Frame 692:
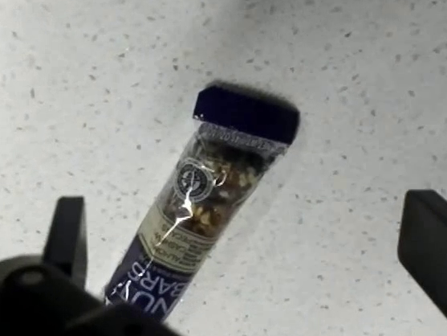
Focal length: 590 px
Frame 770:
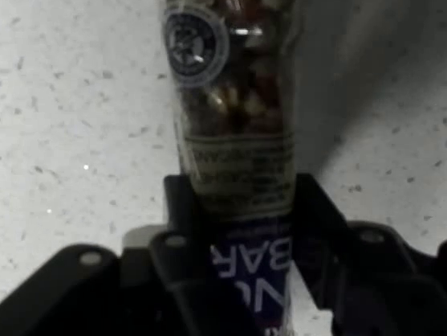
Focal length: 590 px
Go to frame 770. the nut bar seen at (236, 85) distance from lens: 0.143m.
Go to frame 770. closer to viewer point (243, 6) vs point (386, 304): Point (386, 304).
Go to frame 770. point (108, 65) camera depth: 0.175m.
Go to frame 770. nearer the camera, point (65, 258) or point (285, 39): Point (65, 258).
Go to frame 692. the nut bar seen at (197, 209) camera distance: 0.266m.
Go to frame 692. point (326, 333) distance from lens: 0.324m.
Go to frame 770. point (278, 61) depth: 0.143m.
